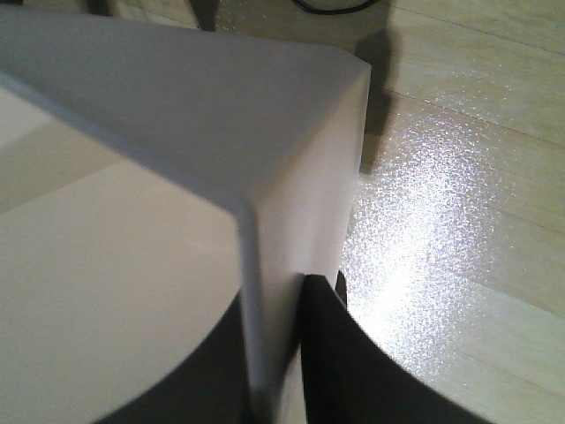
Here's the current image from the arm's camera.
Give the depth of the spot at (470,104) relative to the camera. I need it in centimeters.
69.4
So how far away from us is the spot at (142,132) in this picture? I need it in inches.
3.3
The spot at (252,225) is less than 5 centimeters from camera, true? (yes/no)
No.
